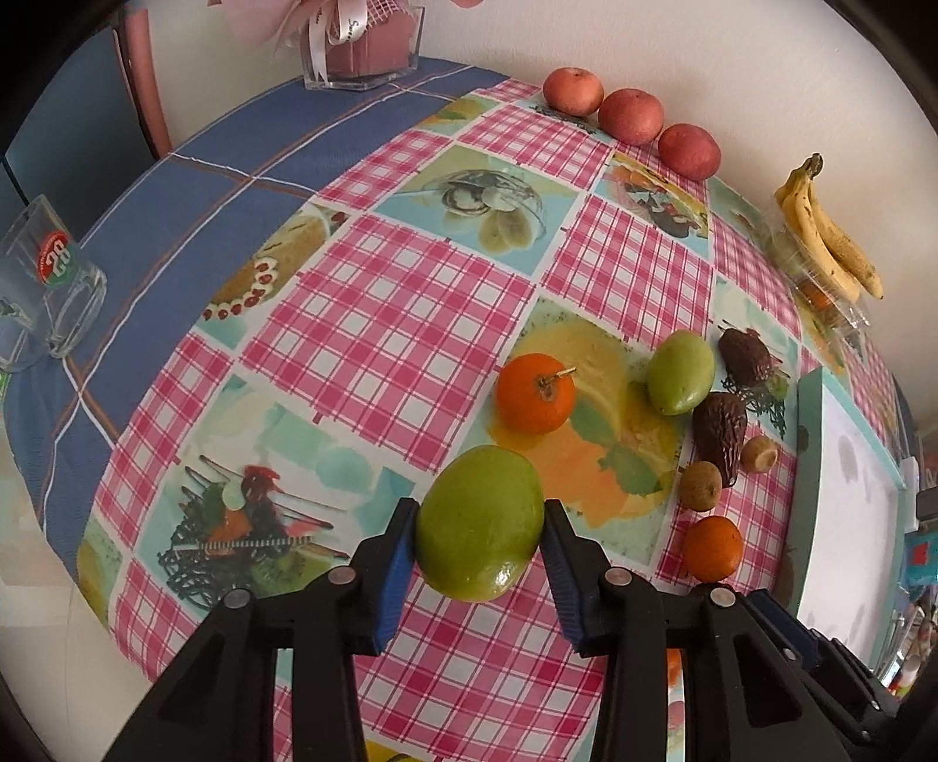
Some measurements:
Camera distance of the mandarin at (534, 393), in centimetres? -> 14.3 cm
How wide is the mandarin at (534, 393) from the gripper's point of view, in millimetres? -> 35 mm
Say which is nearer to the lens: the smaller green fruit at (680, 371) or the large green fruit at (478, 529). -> The large green fruit
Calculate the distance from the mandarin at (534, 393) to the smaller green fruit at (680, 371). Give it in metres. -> 0.082 m
